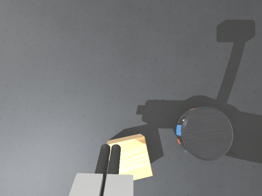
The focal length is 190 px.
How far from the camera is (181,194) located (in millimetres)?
314

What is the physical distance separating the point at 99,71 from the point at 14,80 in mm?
143

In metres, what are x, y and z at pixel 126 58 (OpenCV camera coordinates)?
(-0.009, -0.070, 0.334)

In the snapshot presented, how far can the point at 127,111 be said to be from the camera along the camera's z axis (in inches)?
12.73

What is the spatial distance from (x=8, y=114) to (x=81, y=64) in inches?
5.75

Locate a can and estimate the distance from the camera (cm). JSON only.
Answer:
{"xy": [205, 133], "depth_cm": 29.3}

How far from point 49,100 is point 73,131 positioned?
6.6cm

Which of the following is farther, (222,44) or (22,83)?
(222,44)

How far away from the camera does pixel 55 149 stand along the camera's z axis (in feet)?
1.009

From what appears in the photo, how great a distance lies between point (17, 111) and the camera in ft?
1.018

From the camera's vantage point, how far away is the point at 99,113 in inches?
12.58

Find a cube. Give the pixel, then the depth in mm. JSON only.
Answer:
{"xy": [133, 156], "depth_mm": 261}

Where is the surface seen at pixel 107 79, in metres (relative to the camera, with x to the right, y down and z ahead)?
(-0.042, -0.033, 0.327)

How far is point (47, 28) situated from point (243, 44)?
0.361 m

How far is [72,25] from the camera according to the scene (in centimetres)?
33.4

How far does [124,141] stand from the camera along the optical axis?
263 mm

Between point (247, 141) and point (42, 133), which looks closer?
point (42, 133)

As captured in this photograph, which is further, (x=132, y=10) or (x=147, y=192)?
(x=132, y=10)

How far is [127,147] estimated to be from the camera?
26.2 cm
